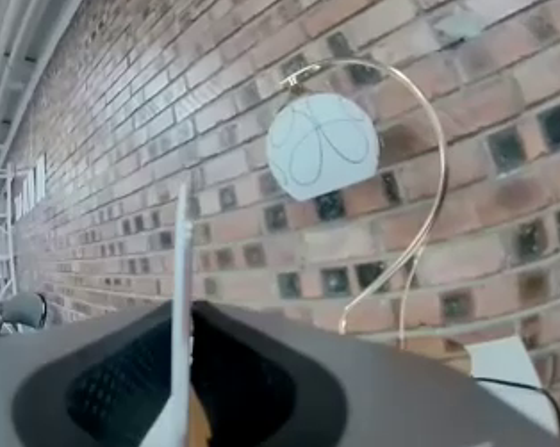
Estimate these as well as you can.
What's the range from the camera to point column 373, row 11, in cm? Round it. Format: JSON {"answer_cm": 36}
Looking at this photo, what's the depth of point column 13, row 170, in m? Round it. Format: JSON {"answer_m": 1.79}
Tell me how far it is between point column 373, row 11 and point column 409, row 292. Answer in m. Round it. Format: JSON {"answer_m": 0.43}
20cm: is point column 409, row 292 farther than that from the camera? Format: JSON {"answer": true}
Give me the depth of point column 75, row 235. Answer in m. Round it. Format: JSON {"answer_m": 0.96}
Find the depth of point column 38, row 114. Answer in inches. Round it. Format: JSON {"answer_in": 50}
